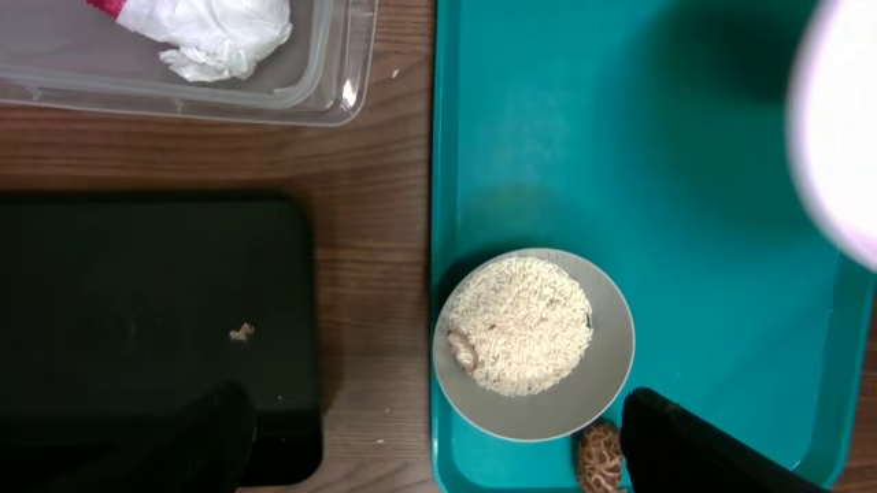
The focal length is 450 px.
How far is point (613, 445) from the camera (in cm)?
30.0
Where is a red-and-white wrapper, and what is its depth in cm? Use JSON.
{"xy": [226, 33], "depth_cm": 23.3}
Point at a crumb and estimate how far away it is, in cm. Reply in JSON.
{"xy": [239, 334], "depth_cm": 29.7}
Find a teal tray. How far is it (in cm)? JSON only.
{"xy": [610, 156], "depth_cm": 29.3}
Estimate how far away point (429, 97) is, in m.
0.284
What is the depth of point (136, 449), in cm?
6.3
